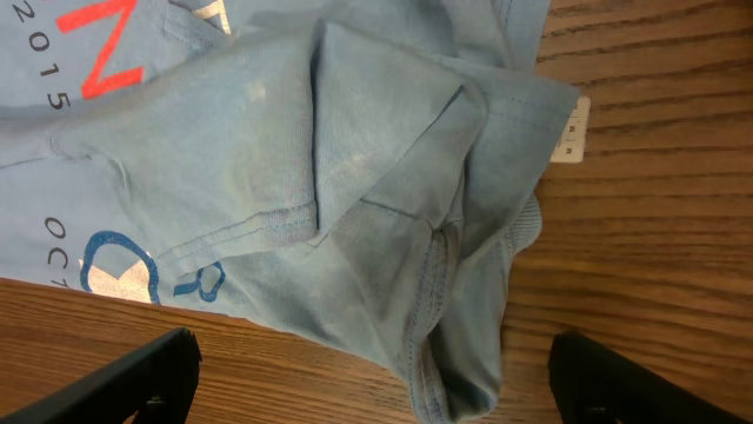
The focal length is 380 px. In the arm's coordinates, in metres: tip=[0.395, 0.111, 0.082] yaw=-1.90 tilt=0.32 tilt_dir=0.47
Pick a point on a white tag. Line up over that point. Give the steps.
White tag: pixel (571, 145)
Going straight down, the gripper lands at: (408, 270)
Offset right in the picture ≈ 0.062 m
Offset up in the picture ≈ 0.049 m
Picture right, in the arm's axes = (cos(yaw), sin(yaw)) = (cos(-1.90), sin(-1.90)) = (-0.323, -0.946)
Picture up, in the arm's axes = (-sin(yaw), cos(yaw)) = (0.946, -0.323)
Move = offset right × picture right + offset up × picture up = 0.062 × (-0.323, -0.946) + 0.049 × (0.946, -0.323) = (0.026, -0.074) m
Goal = tip + move = (0.395, 0.111) + (0.026, -0.074) = (0.421, 0.037) m
Length of the move = √(0.026² + (-0.074)²) = 0.078 m
Already lined up (within 0.02 m)? 0.078 ≥ 0.02, so no
